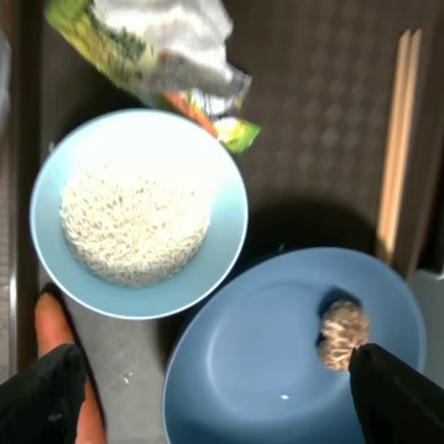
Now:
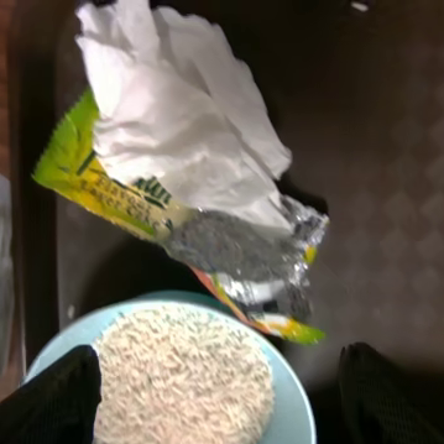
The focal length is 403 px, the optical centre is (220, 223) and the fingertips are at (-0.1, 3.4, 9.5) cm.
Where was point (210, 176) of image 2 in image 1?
[180, 31]
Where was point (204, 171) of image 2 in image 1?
[174, 29]
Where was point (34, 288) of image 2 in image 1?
[24, 122]
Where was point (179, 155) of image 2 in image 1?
[159, 12]
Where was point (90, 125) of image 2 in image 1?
out of view
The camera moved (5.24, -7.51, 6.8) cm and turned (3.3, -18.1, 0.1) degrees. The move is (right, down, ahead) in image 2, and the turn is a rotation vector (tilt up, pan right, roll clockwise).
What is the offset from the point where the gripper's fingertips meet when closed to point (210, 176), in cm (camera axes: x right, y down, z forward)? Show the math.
Match in image 1: (180, 31)
Lens distortion: small
With the camera's turn undone = (180, 31) rotated by (-3.3, 18.1, -0.1) degrees = (308, 56)
Disparity in y = 56 − 176 = -120 px
Pixels from centre = 56 − 223 = -167 px
Depth = (focal length × move down − pixels from centre × move ahead) / disparity = (403 × (-7.51) − (-167) × 6.8) / (-120) = (-3026.53 − (-1135.6)) / (-120) = -1890.93 / (-120) = 15.8 cm
Right of the camera = (x − centre x) × depth / focal length = (210 − 220) × 15.8 / 403 = -0.4 cm
Down from the camera = (y − centre y) × depth / focal length = (176 − 223) × 15.8 / 403 = -1.8 cm
From the fingertips = (right, down, depth) − fingertips = (-0.4, -1.8, 15.8) − (-0.1, 3.4, 9.5) = (-0.3, -5.2, 6.3) cm
Would the fingertips close on that exact spot? no
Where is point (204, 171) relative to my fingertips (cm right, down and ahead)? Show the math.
Match in image 1: (174, 29)
Lens distortion: small
With the camera's turn undone = (174, 29) rotated by (-3.3, 18.1, -0.1) degrees = (302, 54)
Disparity in y = 54 − 171 = -117 px
Pixels from centre = 54 − 223 = -169 px
Depth = (focal length × move down − pixels from centre × move ahead) / disparity = (403 × (-7.51) − (-169) × 6.8) / (-117) = (-3026.53 − (-1149.2)) / (-117) = -1877.33 / (-117) = 16.0 cm
Right of the camera = (x − centre x) × depth / focal length = (204 − 220) × 16.0 / 403 = -0.6 cm
Down from the camera = (y − centre y) × depth / focal length = (171 − 223) × 16.0 / 403 = -2.1 cm
From the fingertips = (right, down, depth) − fingertips = (-0.6, -2.1, 16.0) − (-0.1, 3.4, 9.5) = (-0.5, -5.5, 6.5) cm
Would the fingertips close on that exact spot? no
